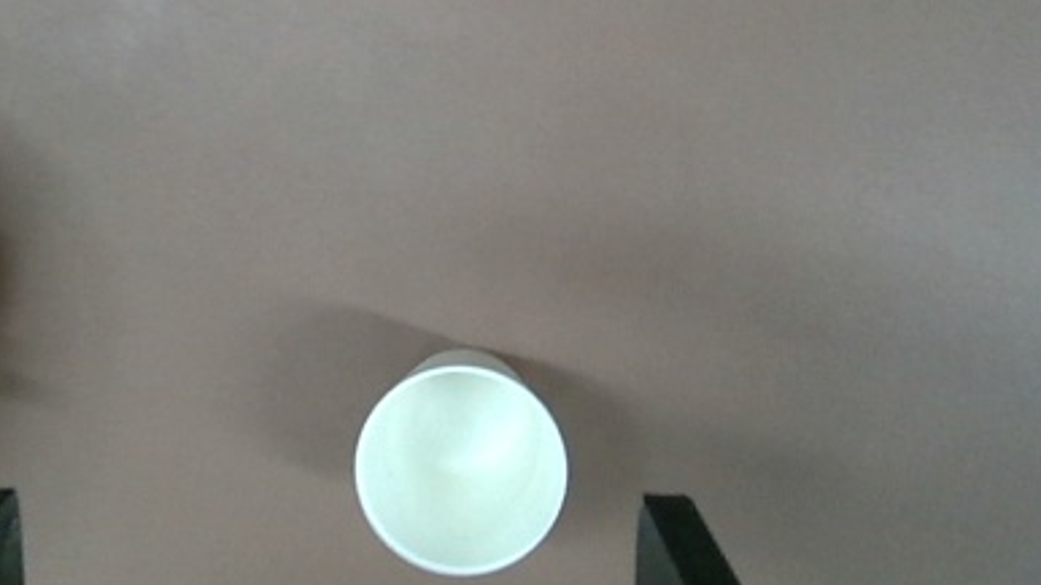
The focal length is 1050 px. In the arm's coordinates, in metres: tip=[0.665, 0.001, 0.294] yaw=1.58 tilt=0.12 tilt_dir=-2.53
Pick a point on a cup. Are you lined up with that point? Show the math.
Cup: at (443, 465)
Going straight down, the gripper lands at: (420, 303)
Error right in the image ~ 0.012 m
Error up in the image ~ -0.053 m
Image right, in the arm's axes = (cos(yaw), sin(yaw)) = (cos(1.58), sin(1.58)) = (-0.009, 1.000)
Image up, in the arm's axes = (-sin(yaw), cos(yaw)) = (-1.000, -0.009)
Move = error right * image right + error up * image up = 0.012 * (-0.009, 1.000) + (-0.053) * (-1.000, -0.009) = (0.053, 0.012) m
New position = tip + move = (0.665, 0.001) + (0.053, 0.012) = (0.718, 0.013) m
Distance to move = sqrt(0.053**2 + 0.012**2) = 0.054 m
Lined up (within 0.02 m)? 0.054 >= 0.02, so no
